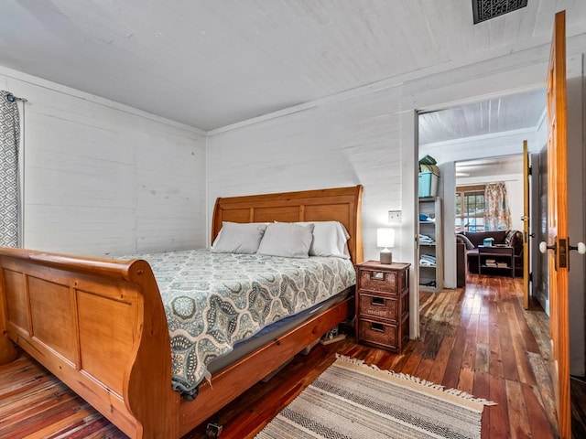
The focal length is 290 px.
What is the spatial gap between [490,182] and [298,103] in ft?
24.9

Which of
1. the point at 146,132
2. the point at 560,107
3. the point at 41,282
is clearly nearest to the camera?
the point at 560,107

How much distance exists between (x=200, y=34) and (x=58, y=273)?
1.85 meters

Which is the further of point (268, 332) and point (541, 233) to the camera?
point (541, 233)

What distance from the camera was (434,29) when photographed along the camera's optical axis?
212cm

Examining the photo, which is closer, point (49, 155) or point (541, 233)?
point (49, 155)

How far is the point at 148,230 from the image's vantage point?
3.64 meters

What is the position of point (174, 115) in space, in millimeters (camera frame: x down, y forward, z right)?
(-1339, 3742, -1528)

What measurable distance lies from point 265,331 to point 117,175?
272 centimetres

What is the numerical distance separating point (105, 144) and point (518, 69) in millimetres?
3993

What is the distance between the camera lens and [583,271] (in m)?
2.05

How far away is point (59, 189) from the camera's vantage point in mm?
2900

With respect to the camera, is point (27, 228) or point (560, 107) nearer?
point (560, 107)

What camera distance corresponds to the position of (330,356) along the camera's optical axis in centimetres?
232

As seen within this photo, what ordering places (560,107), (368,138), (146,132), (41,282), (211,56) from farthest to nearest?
(146,132) > (368,138) > (211,56) > (41,282) > (560,107)

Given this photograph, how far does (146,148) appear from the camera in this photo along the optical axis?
3.62m

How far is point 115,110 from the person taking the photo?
333 centimetres

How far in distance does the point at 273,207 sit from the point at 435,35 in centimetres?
230

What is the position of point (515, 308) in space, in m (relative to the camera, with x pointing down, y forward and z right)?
(1.09, 3.56, 2.73)

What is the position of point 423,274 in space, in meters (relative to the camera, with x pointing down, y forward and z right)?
(0.91, 4.79, 2.15)

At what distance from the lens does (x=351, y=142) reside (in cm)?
311

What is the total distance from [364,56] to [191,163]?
2754 mm

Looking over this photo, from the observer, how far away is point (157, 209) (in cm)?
374
